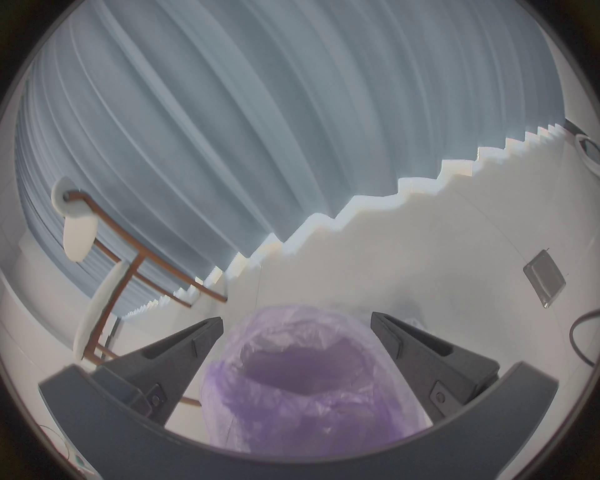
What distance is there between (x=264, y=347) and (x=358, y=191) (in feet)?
1.843

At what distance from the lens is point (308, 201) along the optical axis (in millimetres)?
594

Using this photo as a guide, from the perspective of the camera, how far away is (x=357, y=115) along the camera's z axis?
1.144 feet

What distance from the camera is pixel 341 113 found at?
14.35 inches

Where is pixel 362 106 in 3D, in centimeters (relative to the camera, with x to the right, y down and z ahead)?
(15.9, -33.7, 31.8)

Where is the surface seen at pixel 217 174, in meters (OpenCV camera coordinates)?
(-0.295, -0.235, 0.518)

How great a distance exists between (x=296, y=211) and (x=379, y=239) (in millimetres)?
319

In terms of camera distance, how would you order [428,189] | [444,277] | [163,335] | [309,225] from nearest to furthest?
1. [444,277]
2. [428,189]
3. [309,225]
4. [163,335]

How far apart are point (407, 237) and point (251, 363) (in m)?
0.463

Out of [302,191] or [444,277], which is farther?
[302,191]

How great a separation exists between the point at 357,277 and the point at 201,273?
78.3 cm

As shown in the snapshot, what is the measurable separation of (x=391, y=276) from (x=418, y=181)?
15.12 inches

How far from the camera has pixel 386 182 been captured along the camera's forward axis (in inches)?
18.73

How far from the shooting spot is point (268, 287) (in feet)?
1.874

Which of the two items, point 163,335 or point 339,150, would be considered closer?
point 339,150

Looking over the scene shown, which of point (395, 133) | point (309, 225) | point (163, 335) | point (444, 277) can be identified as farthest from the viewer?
point (163, 335)

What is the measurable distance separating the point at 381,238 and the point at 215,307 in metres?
0.729

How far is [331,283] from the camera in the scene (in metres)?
0.451

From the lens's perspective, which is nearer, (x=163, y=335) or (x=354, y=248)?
(x=354, y=248)

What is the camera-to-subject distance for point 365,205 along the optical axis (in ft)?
1.860

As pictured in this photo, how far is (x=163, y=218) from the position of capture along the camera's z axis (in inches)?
21.58

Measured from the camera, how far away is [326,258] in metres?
0.516

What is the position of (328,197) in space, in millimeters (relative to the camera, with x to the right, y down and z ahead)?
(98, -145, 531)
